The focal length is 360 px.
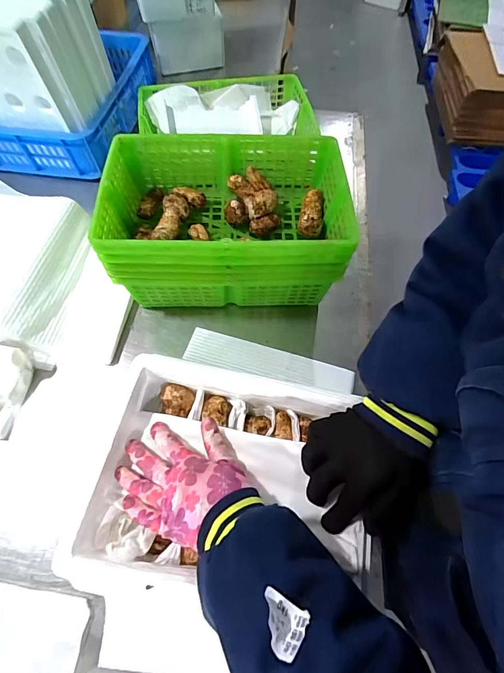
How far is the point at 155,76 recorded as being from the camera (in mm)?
849

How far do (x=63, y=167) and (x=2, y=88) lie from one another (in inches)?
5.99

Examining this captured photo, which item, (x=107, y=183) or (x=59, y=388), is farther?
(x=59, y=388)

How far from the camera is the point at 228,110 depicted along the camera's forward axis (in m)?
0.697

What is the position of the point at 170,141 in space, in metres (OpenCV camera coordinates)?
(-0.125, -0.298, 0.528)

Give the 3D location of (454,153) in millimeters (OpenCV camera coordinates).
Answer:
(931, -842, 1575)

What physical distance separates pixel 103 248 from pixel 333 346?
37.0 cm

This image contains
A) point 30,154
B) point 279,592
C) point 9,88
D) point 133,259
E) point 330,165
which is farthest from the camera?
point 30,154

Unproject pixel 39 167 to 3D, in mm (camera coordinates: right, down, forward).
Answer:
(-433, -346, 712)

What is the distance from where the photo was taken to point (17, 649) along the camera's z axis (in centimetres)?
41.8

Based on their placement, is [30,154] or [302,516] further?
[30,154]

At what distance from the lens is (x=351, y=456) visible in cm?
35.4

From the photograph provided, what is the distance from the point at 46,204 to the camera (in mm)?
617

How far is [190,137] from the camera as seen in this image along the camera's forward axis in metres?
0.522

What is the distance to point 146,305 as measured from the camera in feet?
1.950

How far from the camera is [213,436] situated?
16.19 inches

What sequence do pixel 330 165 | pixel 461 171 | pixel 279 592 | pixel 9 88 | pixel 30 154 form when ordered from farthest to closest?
pixel 461 171, pixel 30 154, pixel 9 88, pixel 330 165, pixel 279 592

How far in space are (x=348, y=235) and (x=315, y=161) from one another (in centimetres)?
17.7

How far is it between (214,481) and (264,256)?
0.270 m

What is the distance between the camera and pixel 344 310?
0.616 m

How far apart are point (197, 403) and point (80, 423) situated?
0.200m

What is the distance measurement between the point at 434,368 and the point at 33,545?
509mm

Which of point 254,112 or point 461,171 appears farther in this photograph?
point 461,171
